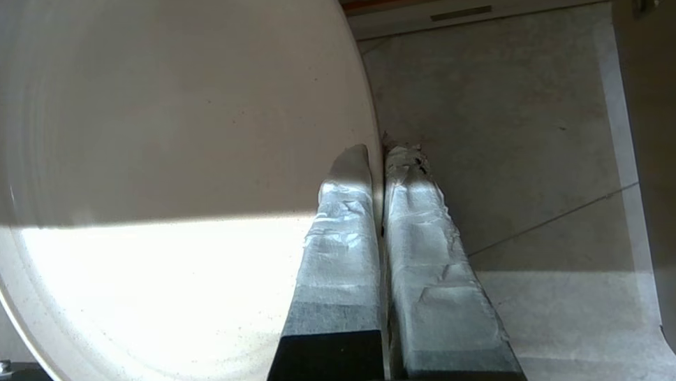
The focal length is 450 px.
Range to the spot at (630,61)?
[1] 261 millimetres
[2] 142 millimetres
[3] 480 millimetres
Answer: [3]
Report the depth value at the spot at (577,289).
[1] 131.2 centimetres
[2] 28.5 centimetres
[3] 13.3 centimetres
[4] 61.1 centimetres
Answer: [4]
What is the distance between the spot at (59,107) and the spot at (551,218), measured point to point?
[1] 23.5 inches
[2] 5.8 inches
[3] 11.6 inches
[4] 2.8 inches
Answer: [1]
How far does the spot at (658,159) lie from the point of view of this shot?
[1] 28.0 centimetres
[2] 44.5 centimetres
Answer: [2]
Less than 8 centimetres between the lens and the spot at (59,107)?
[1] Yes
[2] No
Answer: [2]
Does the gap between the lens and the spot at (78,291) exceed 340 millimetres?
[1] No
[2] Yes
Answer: [1]
